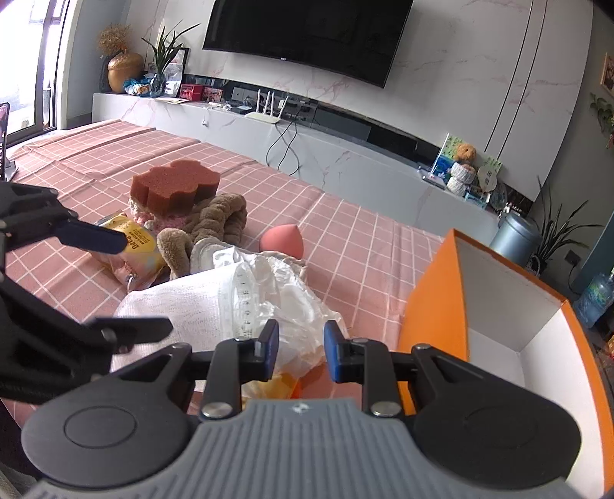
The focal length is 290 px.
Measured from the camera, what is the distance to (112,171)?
0.440 m

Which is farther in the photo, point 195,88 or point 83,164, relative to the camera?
point 195,88

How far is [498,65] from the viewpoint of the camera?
1.047 m

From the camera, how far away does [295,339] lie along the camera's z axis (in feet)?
0.604

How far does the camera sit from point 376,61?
1224 millimetres

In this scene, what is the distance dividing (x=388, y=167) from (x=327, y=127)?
498mm

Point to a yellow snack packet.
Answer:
(131,245)

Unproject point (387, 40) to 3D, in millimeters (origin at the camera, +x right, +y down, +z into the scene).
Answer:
(436, -1138, 1137)

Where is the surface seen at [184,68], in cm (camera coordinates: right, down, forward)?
(-87.6, -140.2, 164.5)

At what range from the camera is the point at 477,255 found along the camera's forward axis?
289 millimetres

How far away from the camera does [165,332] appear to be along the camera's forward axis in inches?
5.41

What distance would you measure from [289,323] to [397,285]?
0.231 m

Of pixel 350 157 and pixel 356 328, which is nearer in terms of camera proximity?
pixel 356 328

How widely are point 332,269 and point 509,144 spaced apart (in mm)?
1603

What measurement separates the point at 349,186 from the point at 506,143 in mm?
1000

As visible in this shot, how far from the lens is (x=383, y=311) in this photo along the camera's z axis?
0.331 m

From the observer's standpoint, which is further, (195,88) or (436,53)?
(195,88)

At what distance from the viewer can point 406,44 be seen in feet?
3.912

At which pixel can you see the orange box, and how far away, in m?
(499, 307), 0.304 m
